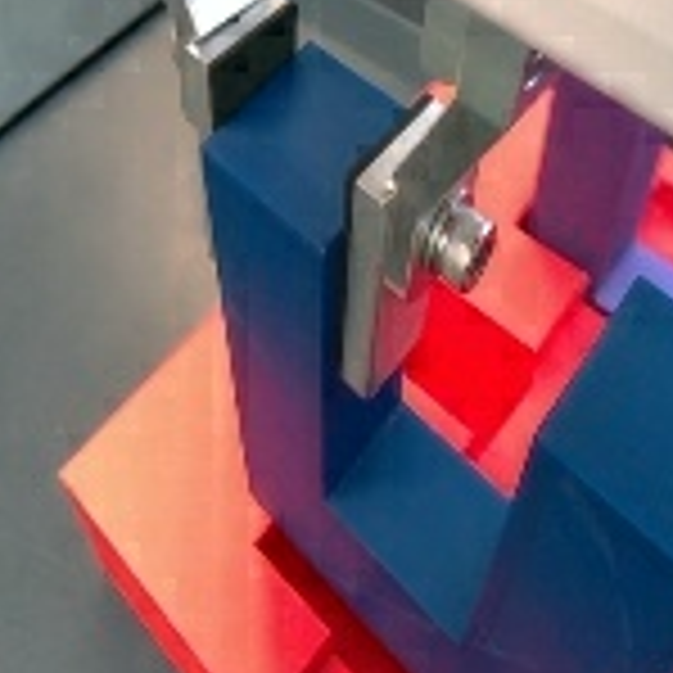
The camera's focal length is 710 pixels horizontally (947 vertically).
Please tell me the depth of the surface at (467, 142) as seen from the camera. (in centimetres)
11.4 centimetres

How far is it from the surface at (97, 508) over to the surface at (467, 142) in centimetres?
15.3 centimetres

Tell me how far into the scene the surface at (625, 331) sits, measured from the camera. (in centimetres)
11.2 centimetres

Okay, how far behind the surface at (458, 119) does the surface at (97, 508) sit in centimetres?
10.1 centimetres

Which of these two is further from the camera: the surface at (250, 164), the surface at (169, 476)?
the surface at (169, 476)

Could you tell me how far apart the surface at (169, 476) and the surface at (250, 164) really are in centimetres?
11.3 centimetres

